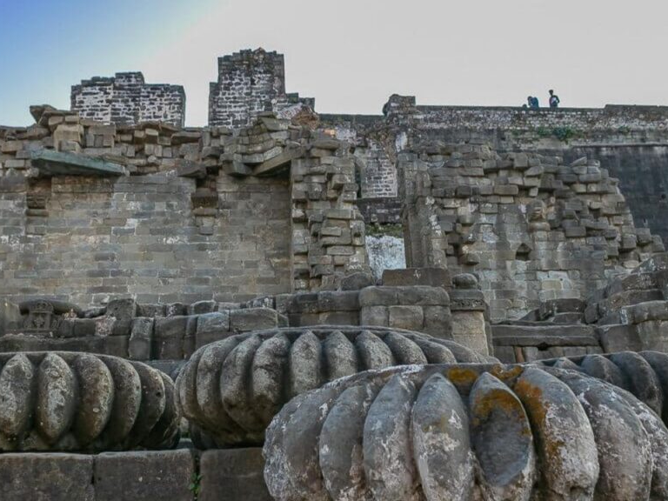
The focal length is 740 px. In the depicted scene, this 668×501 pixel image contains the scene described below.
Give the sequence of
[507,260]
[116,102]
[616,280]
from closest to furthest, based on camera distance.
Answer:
1. [616,280]
2. [507,260]
3. [116,102]

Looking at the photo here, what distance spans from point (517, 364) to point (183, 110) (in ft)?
85.1

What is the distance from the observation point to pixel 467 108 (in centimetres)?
3115

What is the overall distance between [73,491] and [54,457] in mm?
177

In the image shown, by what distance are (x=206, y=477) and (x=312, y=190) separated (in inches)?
463

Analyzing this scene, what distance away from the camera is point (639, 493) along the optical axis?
86.7 inches

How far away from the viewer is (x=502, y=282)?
14239 mm

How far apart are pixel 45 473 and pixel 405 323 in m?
4.51

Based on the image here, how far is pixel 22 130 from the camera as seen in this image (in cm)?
1572

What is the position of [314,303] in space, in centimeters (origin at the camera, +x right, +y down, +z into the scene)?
(-20, 54, 767)

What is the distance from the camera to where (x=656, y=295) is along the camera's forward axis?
28.7 feet

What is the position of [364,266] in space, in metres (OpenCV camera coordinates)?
(0.57, 0.31, 14.19)

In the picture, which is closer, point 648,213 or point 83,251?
point 83,251

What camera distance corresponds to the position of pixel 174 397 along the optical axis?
147 inches

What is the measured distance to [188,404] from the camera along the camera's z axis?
3.42 meters

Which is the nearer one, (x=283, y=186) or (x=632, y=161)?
(x=283, y=186)

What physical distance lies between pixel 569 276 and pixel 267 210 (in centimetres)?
622

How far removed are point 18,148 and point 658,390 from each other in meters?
15.1

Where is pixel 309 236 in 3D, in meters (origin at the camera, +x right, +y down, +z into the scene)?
(-0.50, -0.29, 14.74)

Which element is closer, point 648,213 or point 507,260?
point 507,260

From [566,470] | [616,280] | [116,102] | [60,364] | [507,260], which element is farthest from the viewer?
[116,102]

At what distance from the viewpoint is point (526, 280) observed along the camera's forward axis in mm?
14306

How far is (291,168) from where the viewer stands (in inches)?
605
